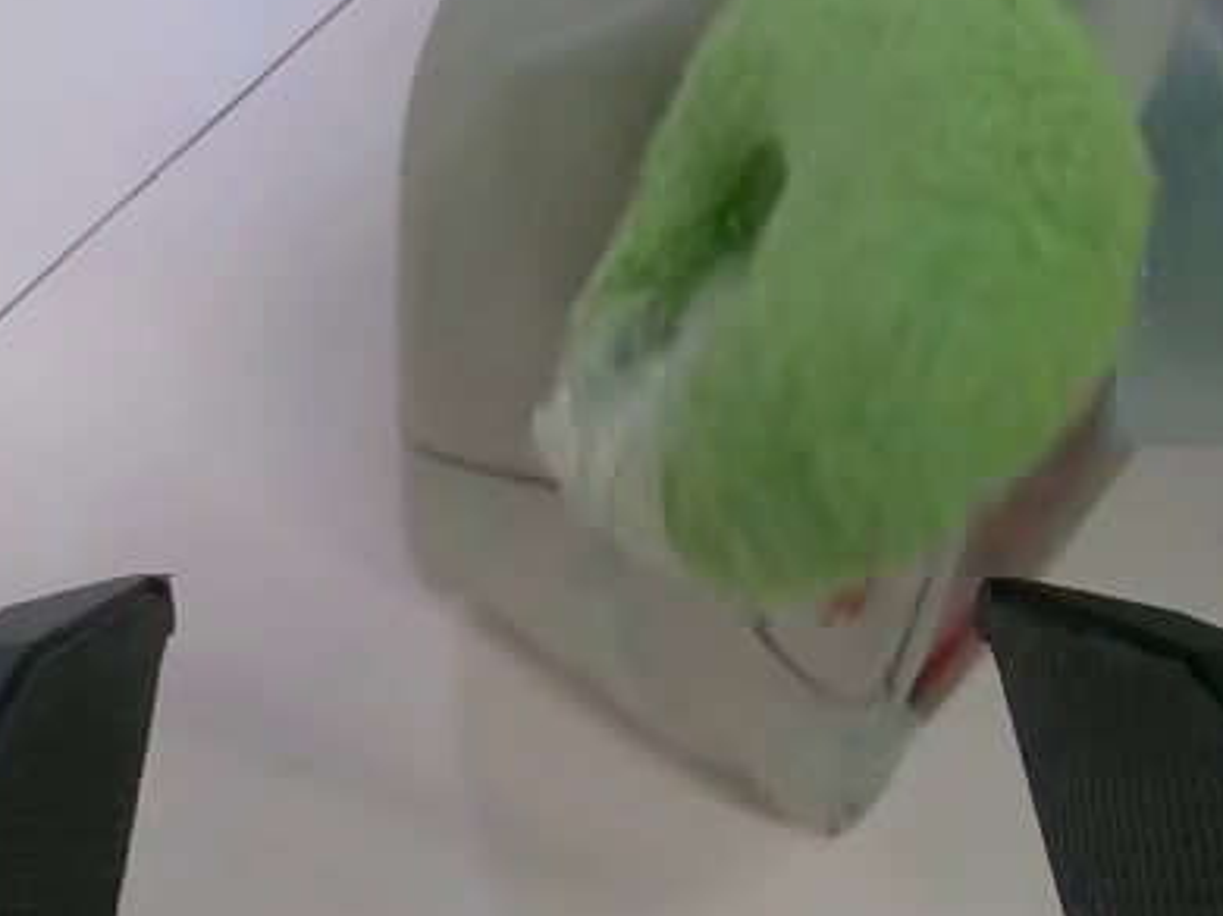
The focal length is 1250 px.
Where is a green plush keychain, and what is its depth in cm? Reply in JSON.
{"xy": [857, 305], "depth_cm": 7.5}
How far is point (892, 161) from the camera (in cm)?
7.7
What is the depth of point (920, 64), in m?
0.08
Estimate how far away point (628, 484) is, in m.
0.08
